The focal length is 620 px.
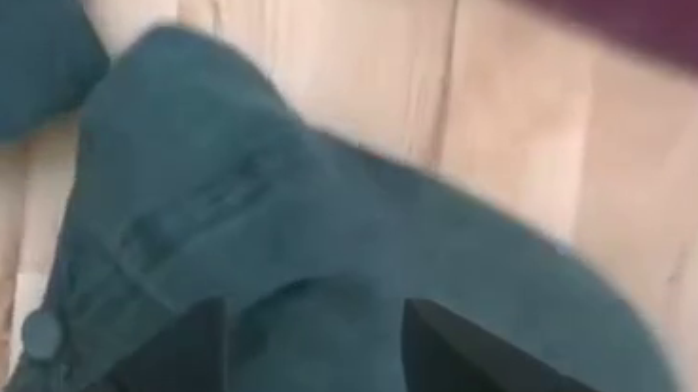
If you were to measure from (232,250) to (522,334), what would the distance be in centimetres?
8.9

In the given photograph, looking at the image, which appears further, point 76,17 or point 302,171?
point 76,17

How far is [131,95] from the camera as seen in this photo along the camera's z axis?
16.4 centimetres

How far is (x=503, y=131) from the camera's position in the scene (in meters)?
0.21

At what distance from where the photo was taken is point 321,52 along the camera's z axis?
20.9cm

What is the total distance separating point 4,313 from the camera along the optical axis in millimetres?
198

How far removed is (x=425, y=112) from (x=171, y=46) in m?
0.09

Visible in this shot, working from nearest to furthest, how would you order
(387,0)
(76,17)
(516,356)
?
(516,356), (76,17), (387,0)

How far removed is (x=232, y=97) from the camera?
6.51 inches

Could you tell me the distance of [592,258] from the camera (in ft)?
0.71

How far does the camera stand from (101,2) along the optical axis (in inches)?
7.95

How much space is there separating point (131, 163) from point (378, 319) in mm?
76

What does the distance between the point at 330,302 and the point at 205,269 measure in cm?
3.2

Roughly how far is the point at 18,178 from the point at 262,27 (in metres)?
0.10

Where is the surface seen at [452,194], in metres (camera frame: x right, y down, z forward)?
(0.032, 0.000, 0.206)

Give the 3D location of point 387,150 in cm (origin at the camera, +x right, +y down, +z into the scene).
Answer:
(1.2, -1.5, 21.1)

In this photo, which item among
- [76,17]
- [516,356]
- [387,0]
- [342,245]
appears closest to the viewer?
[516,356]

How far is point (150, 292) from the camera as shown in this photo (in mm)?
159

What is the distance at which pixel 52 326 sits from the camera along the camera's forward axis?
0.18 meters

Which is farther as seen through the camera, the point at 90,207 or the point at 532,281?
the point at 532,281

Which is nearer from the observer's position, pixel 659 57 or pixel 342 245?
pixel 342 245

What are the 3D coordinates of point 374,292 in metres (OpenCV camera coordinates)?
(0.006, 0.024, 0.155)
